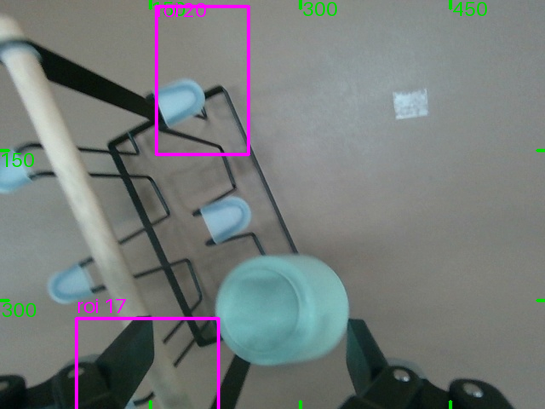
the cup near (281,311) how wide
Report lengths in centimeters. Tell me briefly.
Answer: Probably around 6.4 cm.
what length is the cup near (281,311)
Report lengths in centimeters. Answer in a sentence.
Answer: I'd guess 9.6 cm.
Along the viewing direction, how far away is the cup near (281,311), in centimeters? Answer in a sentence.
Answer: That's 19.8 cm.
